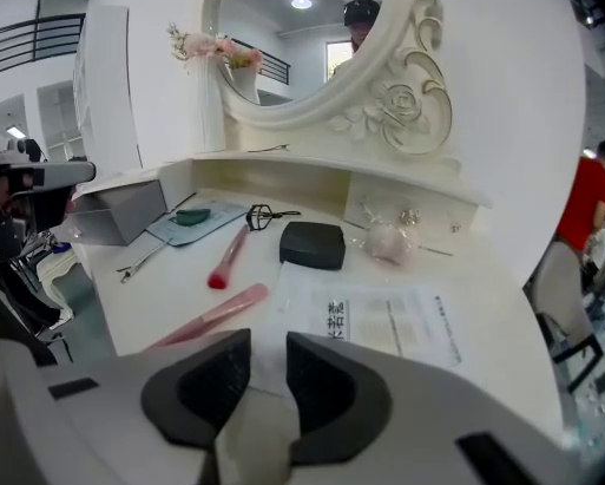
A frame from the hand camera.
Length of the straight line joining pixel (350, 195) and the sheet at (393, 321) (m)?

0.18 meters.

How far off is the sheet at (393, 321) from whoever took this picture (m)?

0.13 meters.

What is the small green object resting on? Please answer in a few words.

A pale blue, flat packet.

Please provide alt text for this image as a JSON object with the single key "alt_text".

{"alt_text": "Wide-angle view from a gripper of a white vanity table with beauty items beneath a carved mirror"}

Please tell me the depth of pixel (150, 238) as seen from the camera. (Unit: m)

0.19 meters.

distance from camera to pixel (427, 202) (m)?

0.20 meters.

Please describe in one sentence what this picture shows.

A gripper with dark jaws faces a white dressing table with an ornate mirror, on which lie pink-handled tools, an eyelash curler, a black case, a grey box and several packets.

